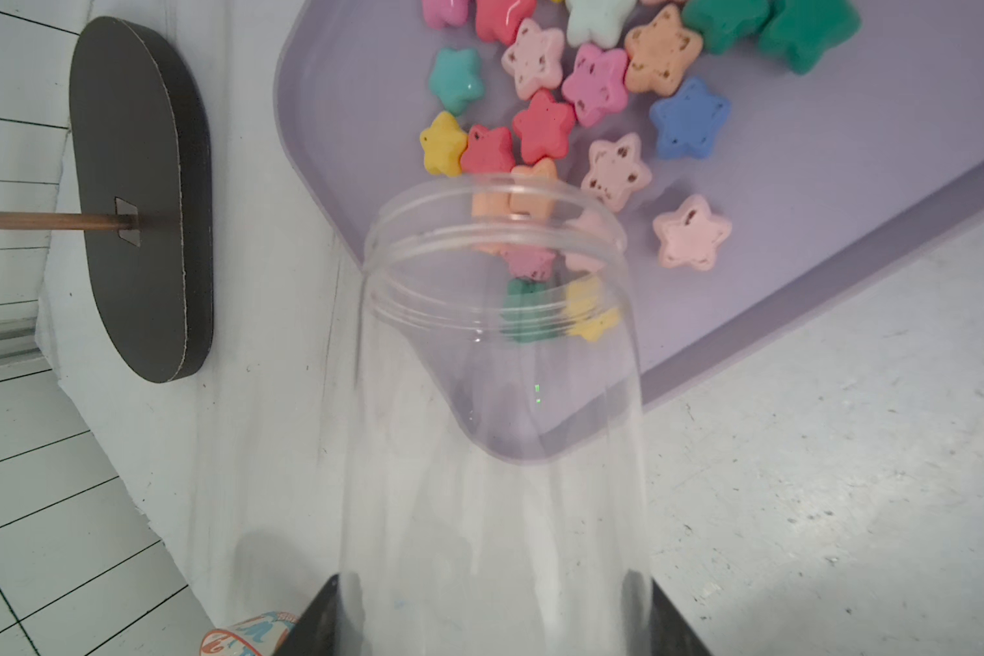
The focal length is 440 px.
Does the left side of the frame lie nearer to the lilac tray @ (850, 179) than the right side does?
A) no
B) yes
A)
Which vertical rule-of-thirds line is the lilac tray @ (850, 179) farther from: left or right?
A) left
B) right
A)
